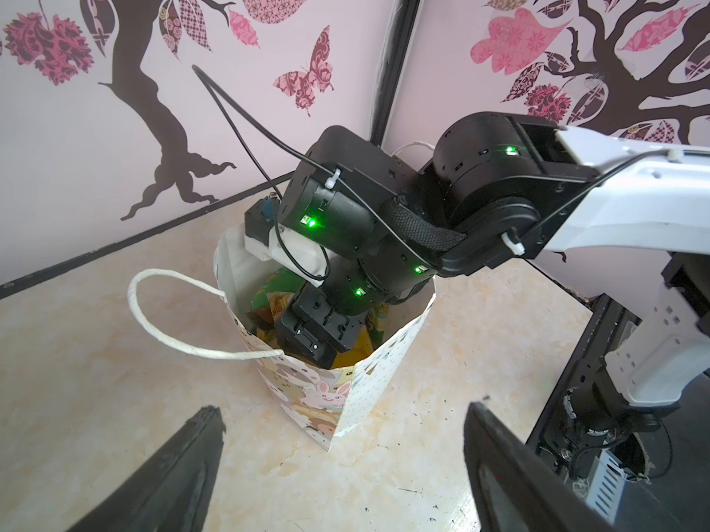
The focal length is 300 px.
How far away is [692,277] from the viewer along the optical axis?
0.968 ft

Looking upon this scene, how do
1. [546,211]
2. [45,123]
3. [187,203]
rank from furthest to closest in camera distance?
[187,203], [45,123], [546,211]

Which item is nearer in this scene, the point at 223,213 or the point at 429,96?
the point at 223,213

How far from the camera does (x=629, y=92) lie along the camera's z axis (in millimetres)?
547

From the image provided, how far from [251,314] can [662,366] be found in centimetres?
46.7

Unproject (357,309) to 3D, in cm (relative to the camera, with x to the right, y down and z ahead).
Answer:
(0.1, 3.6, 27.2)

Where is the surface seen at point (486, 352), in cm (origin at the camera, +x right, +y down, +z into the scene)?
(24.6, 15.1, 58.2)

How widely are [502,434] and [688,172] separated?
0.202 metres

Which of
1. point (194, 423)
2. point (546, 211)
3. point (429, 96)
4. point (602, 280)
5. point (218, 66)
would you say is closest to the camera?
point (194, 423)

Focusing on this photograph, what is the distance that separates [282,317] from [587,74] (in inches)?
27.74

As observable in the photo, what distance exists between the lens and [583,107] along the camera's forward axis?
23.59 inches

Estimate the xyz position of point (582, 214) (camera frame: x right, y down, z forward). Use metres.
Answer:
(0.130, -0.028, 0.177)

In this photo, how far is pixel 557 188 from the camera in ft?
0.531

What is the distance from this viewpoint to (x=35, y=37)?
34.9 cm

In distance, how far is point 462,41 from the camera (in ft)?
2.282

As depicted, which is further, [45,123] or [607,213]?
[45,123]

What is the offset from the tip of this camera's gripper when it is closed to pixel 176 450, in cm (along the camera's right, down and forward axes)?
(-3.7, -0.5, -2.4)

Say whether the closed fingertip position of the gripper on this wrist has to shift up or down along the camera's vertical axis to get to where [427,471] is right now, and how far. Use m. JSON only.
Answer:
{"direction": "down", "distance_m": 0.230}

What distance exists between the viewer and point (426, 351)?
0.558m

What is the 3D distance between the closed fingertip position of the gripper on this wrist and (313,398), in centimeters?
20.9

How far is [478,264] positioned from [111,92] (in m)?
0.585

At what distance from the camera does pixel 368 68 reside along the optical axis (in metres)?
0.806

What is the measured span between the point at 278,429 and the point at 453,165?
1.353ft

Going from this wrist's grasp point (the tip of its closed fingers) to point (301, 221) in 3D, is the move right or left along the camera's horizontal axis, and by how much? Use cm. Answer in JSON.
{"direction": "left", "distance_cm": 2.9}

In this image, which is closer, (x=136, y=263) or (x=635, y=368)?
(x=635, y=368)

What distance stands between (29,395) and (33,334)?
9.5cm

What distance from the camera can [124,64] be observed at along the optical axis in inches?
16.92
